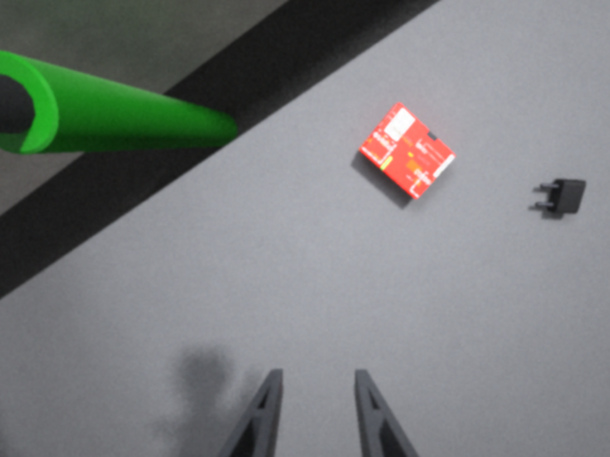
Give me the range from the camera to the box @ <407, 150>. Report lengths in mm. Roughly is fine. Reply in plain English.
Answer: Roughly 319 mm.
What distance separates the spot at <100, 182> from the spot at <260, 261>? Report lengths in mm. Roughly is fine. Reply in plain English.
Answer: approx 890 mm
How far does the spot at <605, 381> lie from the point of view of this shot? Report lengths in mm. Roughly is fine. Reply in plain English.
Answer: Roughly 393 mm.
